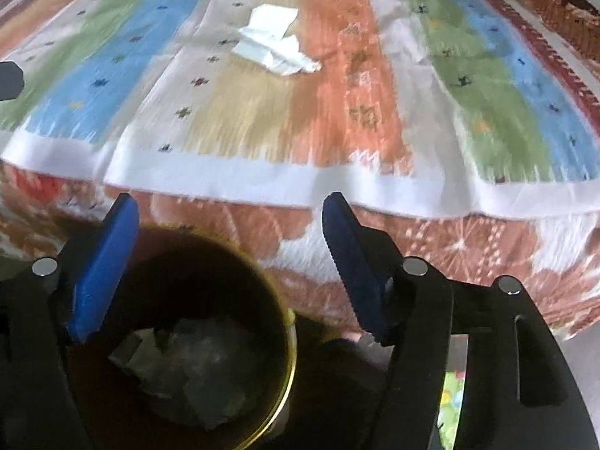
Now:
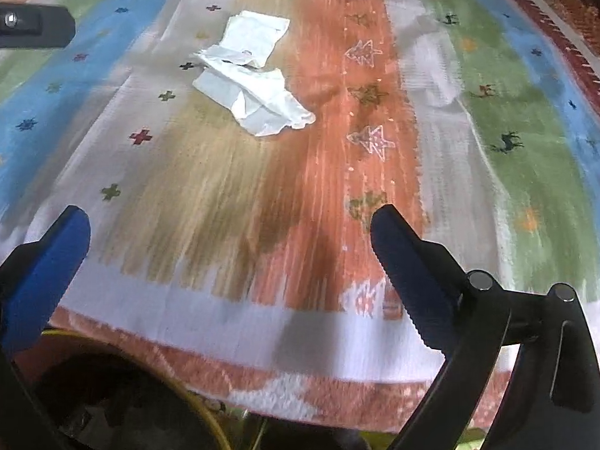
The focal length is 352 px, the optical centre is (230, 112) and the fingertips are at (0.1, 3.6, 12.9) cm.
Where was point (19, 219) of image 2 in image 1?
[108, 137]
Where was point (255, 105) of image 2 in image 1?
[279, 60]
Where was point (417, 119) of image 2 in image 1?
[393, 68]
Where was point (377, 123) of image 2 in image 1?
[364, 70]
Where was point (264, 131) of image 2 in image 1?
[287, 72]
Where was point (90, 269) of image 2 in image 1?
[174, 157]
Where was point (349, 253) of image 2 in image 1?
[352, 134]
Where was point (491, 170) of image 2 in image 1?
[450, 96]
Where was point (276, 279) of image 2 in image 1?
[306, 148]
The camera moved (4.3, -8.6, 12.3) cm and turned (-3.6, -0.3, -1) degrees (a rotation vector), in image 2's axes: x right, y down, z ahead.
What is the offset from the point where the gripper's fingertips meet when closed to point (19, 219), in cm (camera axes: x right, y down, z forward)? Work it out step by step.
Match in image 1: (108, 137)
Lens distortion: too large to triangulate
Depth by eye ≈ 24.1 cm
Right of the camera ≈ -17.3 cm
Down from the camera ≈ 8.7 cm
From the fingertips = (right, down, depth) - fingertips = (-17.3, 8.7, 24.1) - (0.1, 3.6, 12.9) = (-17.4, 5.1, 11.2) cm
Between the fingers? no
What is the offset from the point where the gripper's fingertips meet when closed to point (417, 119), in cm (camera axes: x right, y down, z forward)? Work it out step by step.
Match in image 1: (393, 68)
Lens distortion: too large to triangulate
Depth by eye ≈ 28.9 cm
Right of the camera ≈ 17.1 cm
Down from the camera ≈ 0.7 cm
From the fingertips = (right, down, depth) - fingertips = (17.1, 0.7, 28.9) - (0.1, 3.6, 12.9) = (17.0, -2.9, 16.0) cm
Between the fingers? no
